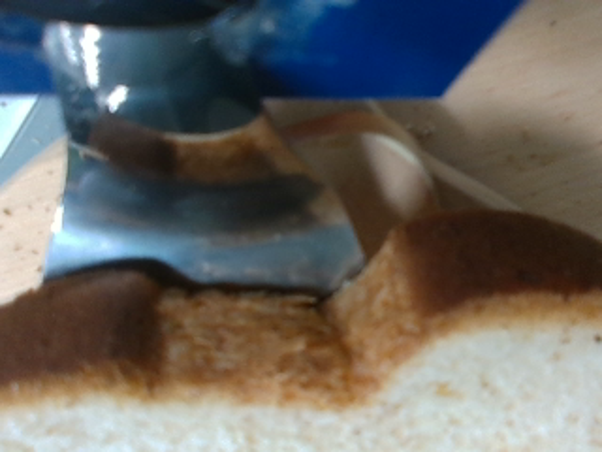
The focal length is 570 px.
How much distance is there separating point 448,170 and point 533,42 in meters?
0.028

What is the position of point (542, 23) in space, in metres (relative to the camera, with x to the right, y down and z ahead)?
(0.043, -0.037, 0.108)

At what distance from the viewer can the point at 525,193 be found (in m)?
0.121

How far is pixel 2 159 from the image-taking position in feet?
0.441

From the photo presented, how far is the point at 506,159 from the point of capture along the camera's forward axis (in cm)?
11.9

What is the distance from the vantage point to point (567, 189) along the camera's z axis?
4.77 inches

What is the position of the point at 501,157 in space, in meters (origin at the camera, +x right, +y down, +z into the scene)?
(0.039, -0.014, 0.118)

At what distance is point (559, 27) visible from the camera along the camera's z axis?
0.108 m

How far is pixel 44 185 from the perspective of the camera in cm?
13.2

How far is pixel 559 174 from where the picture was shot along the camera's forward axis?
0.393ft

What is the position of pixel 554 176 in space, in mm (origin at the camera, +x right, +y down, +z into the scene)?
(51, -10, 120)

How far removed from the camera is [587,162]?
11.9cm

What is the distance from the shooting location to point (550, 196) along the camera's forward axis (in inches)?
4.80
